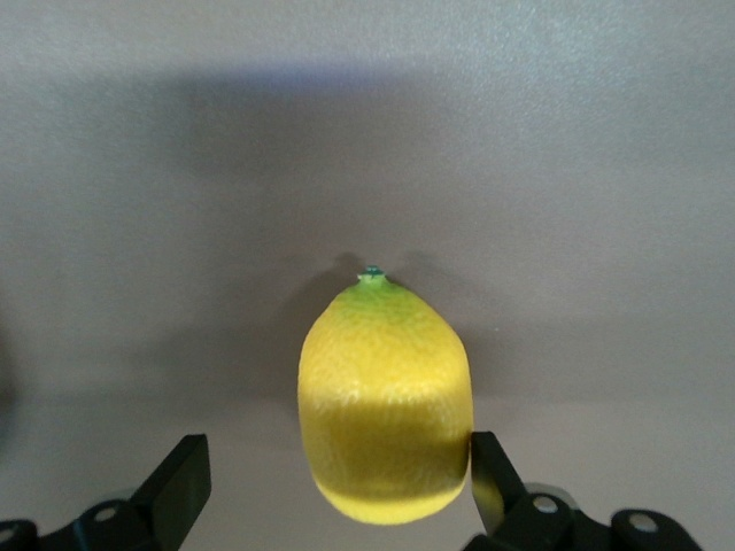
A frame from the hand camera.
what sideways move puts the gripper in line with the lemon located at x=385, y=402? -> 1.5 centimetres right.
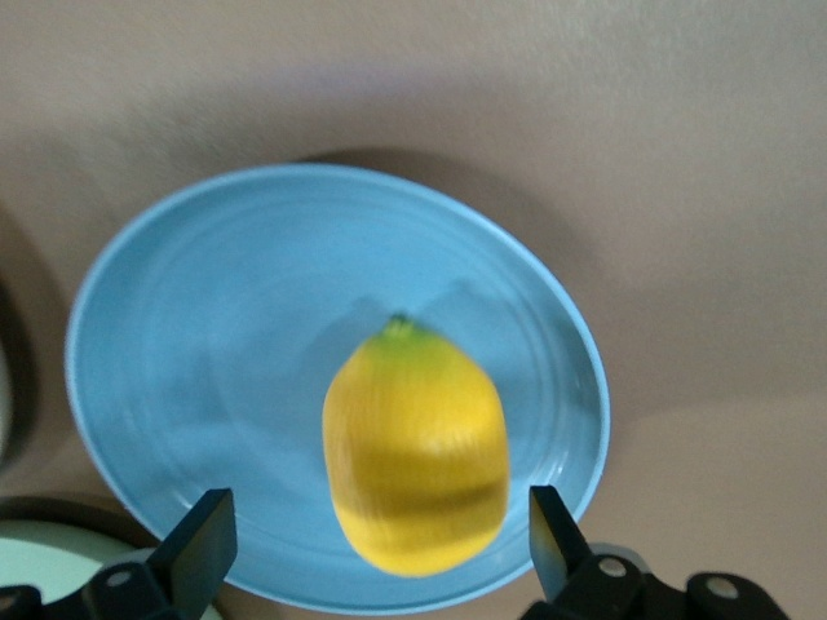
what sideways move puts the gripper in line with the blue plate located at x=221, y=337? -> 6.7 centimetres left.
